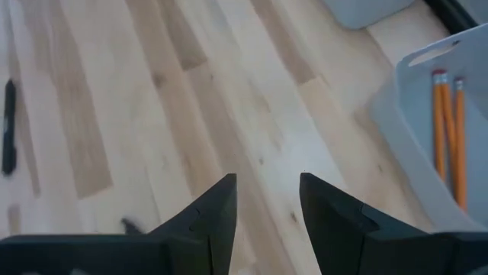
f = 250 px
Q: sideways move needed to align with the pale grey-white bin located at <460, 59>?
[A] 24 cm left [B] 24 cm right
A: B
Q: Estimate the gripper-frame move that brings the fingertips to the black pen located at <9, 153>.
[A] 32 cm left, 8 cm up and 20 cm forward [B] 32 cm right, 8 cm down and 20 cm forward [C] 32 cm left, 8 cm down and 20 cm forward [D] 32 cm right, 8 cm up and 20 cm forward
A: C
